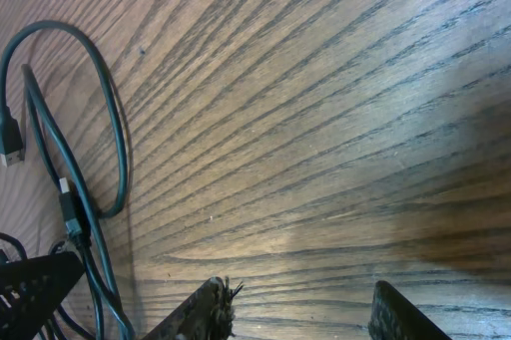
If you want to line up with the plug at pixel x=9, y=140, is it a left or a right move?
left
Project the fingertip-to-plug at pixel x=9, y=140 vector onto the approach axis: how long is it? Give it in mm. Number only.
152
